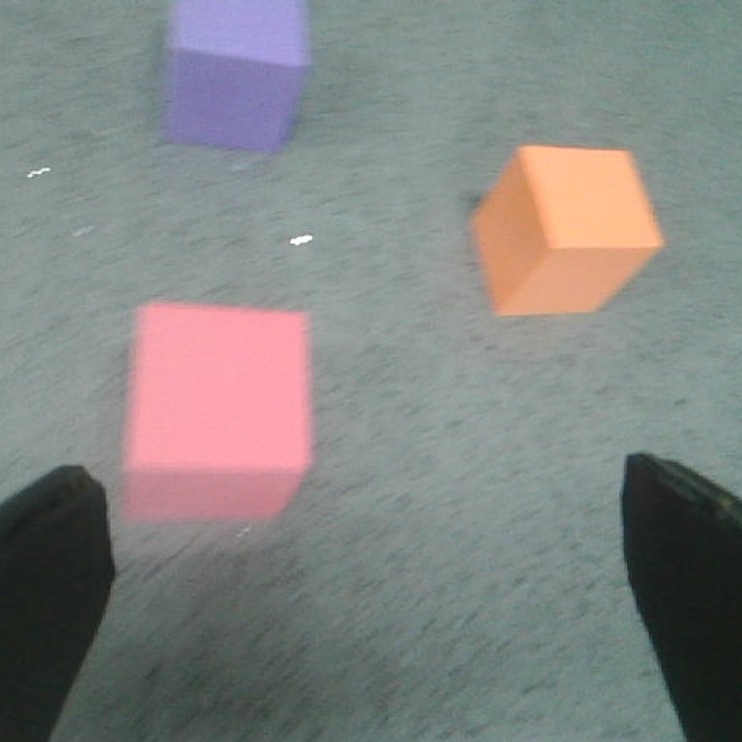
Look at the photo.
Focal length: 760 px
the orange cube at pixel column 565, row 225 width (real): 0.093 m
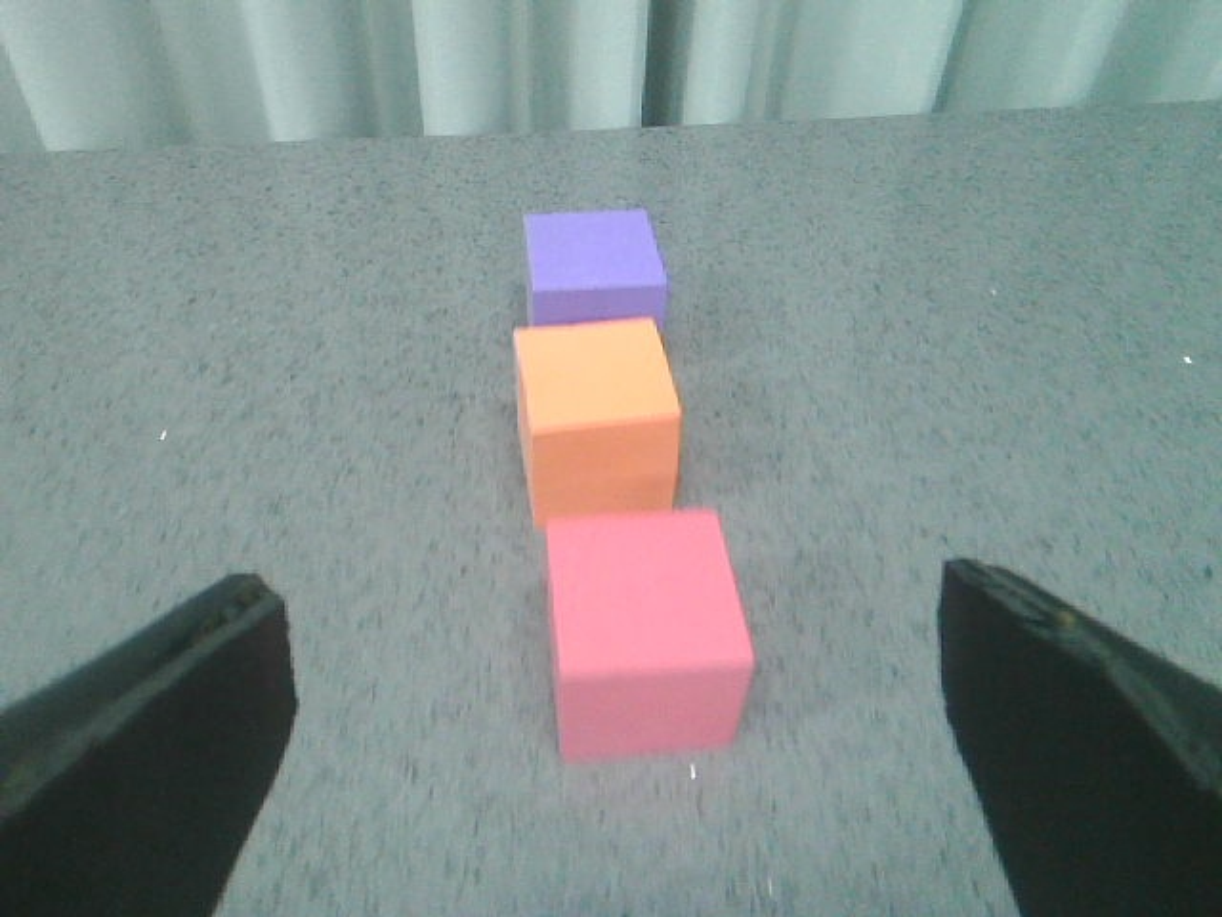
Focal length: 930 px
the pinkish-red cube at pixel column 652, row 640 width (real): 0.060 m
